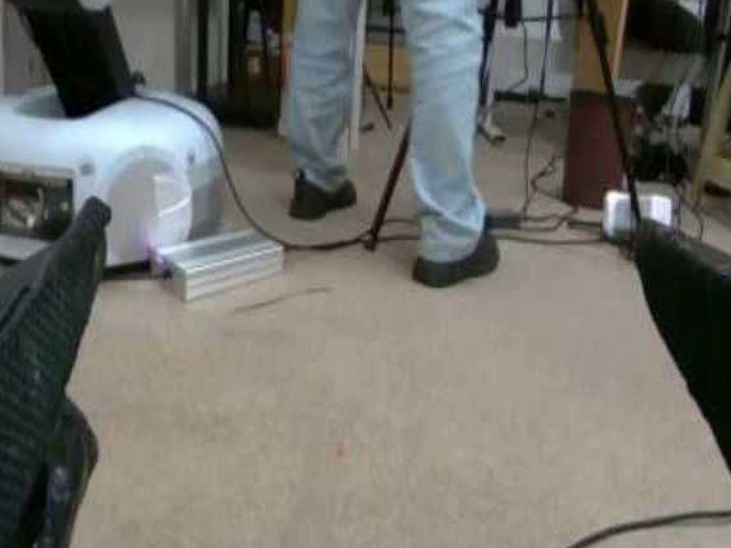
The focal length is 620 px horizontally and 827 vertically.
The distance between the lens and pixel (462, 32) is 1.22 m.
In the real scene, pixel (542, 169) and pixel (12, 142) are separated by 1.81 m, point to point.
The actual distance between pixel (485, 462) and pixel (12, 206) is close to 0.92 m.
